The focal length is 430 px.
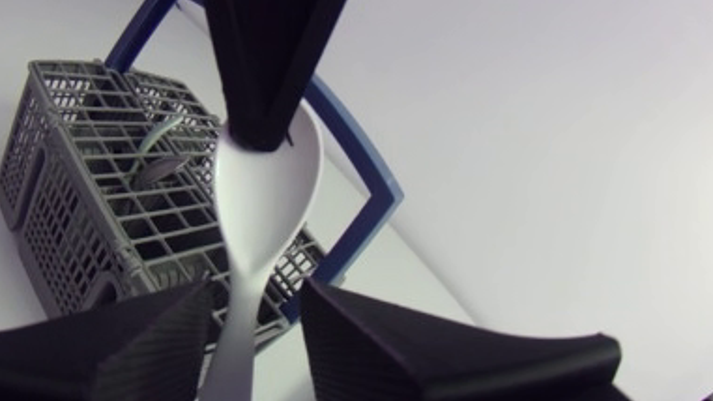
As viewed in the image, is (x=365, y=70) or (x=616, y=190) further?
(x=365, y=70)

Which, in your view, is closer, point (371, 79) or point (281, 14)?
point (281, 14)

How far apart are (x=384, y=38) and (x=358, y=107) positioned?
142 mm

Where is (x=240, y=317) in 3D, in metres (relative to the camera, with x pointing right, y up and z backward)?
(-0.027, -0.029, -0.099)

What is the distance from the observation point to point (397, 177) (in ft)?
2.586

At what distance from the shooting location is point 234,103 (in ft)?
0.295

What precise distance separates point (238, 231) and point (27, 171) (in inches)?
8.06

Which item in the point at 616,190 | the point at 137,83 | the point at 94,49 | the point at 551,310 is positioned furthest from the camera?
the point at 551,310

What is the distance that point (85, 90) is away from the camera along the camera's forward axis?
0.733 ft

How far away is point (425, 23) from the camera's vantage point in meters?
0.726

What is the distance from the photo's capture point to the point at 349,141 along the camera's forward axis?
0.196 metres

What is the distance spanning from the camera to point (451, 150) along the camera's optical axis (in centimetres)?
74.7

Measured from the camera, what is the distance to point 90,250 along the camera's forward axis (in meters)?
0.188

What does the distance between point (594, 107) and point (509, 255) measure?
298 millimetres

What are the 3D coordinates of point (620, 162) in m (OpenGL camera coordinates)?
(0.467, 0.057, -0.638)

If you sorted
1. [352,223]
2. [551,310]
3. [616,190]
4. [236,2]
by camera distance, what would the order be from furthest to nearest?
1. [551,310]
2. [616,190]
3. [352,223]
4. [236,2]

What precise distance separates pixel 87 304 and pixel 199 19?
34.78 inches

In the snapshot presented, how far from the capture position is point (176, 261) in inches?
7.45

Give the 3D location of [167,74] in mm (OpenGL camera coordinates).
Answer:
(-295, 202, -607)

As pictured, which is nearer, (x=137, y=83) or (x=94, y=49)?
(x=137, y=83)

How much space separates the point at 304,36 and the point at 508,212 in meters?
0.705

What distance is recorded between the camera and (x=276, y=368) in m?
0.347

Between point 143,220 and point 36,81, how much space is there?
0.117 m
